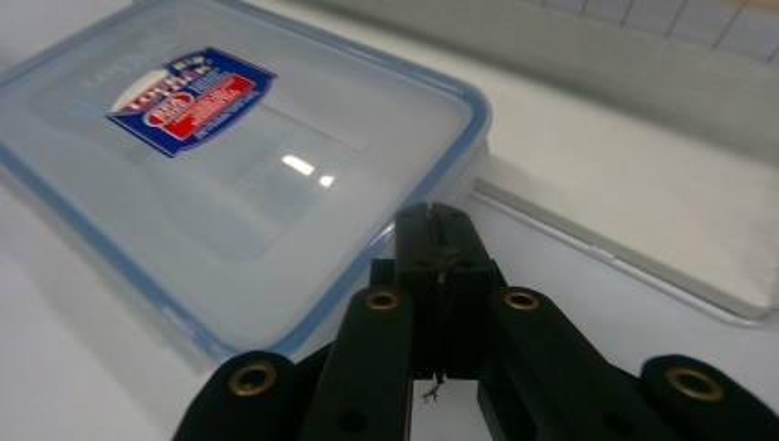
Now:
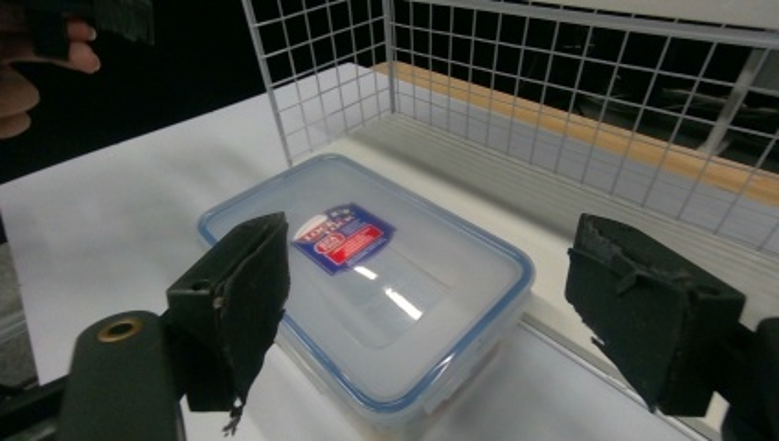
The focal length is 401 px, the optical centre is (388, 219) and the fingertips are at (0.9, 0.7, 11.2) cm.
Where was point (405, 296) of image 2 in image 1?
[289, 175]
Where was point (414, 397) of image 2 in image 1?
[309, 332]
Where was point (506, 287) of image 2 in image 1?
[448, 140]
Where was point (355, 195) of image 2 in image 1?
[213, 36]
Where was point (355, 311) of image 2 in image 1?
[209, 209]
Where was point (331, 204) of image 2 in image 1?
[175, 53]
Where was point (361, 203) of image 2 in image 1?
[221, 45]
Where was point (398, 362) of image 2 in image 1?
[282, 278]
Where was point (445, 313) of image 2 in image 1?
[354, 191]
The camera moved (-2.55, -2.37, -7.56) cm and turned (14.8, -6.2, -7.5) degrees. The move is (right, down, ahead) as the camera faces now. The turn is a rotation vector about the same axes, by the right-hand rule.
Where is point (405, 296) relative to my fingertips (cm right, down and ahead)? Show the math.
Same point in image 1: (289, 175)
Lens distortion: small
Without the rotation = (289, 175) rotated by (-14.8, 6.2, 7.5) degrees = (334, 269)
Shift in x = 334 − 405 = -71 px
Pixels from centre = 334 − 388 = -54 px
Depth = (focal length × move right − pixels from centre × move ahead) / shift = (401 × (-2.55) − (-54) × (-7.56)) / (-71) = (-1022.55 − 408.24) / (-71) = -1430.79 / (-71) = 20.2 cm
Right of the camera = (x − centre x) × depth / focal length = (405 − 388) × 20.2 / 401 = 0.9 cm
Down from the camera = (y − centre y) × depth / focal length = (296 − 219) × 20.2 / 401 = 3.9 cm
From the fingertips = (right, down, depth) − fingertips = (0.9, 3.9, 20.2) − (0.9, 0.7, 11.2) = (0.0, 3.2, 9.0) cm
Between the fingers? no
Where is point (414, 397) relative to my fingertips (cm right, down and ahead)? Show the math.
Same point in image 1: (309, 332)
Lens distortion: small
Without the rotation = (309, 332) rotated by (-14.8, 6.2, 7.5) degrees = (325, 442)
Shift in x = 325 − 414 = -89 px
Pixels from centre = 325 − 388 = -63 px
Depth = (focal length × move right − pixels from centre × move ahead) / shift = (401 × (-2.55) − (-63) × (-7.56)) / (-89) = (-1022.55 − 476.28) / (-89) = -1498.83 / (-89) = 16.8 cm
Right of the camera = (x − centre x) × depth / focal length = (414 − 388) × 16.8 / 401 = 1.1 cm
Down from the camera = (y − centre y) × depth / focal length = (397 − 219) × 16.8 / 401 = 7.5 cm
From the fingertips = (right, down, depth) − fingertips = (1.1, 7.5, 16.8) − (0.9, 0.7, 11.2) = (0.2, 6.8, 5.6) cm
Between the fingers? no
